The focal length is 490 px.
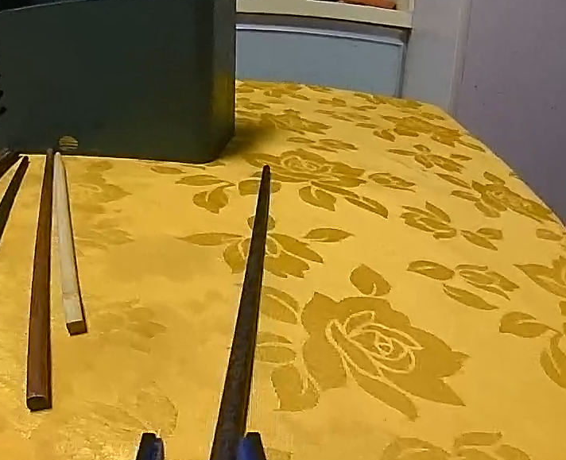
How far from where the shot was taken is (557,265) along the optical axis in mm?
250

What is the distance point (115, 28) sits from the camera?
28.0 centimetres

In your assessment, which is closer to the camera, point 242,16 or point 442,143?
point 442,143

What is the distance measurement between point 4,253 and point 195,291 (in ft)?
0.33

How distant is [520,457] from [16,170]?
0.32 meters

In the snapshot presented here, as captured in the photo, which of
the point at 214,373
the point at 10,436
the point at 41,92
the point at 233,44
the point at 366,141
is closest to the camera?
the point at 10,436

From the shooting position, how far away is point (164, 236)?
0.23 meters

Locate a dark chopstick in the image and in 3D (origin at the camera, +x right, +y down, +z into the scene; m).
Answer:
(242, 352), at (-0.013, 0.041, 0.159)

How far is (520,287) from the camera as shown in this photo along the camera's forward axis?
223 millimetres

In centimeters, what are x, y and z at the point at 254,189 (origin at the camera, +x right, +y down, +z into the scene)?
(-1.6, -2.4, 28.5)

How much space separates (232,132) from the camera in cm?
37.4

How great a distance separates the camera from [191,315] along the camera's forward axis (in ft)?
0.58

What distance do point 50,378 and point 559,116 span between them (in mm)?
897

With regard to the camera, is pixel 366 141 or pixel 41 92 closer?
pixel 41 92

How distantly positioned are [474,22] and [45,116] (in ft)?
2.20

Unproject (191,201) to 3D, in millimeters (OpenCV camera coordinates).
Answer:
(-49, -16, 265)

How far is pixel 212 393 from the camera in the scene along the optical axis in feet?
0.47

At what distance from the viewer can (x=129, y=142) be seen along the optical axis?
1.050 ft
